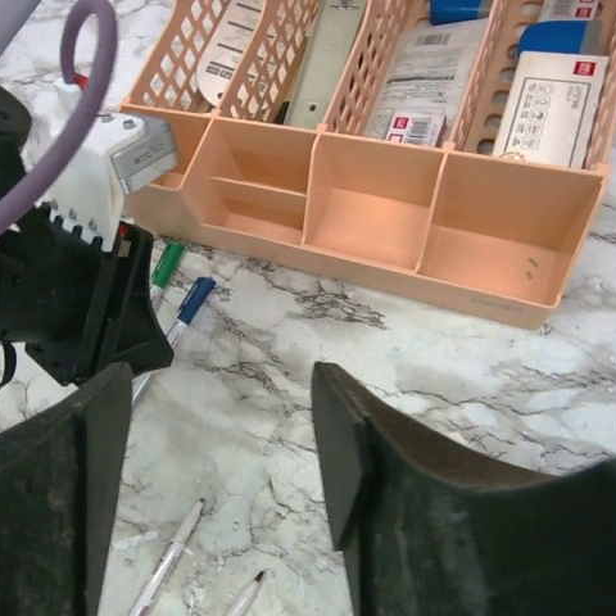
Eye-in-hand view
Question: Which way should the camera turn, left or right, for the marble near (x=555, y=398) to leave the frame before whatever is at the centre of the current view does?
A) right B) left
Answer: B

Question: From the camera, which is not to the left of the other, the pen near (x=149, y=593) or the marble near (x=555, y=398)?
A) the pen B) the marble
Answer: B

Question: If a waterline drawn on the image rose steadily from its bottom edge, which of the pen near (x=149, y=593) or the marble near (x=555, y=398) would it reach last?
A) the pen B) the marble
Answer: B

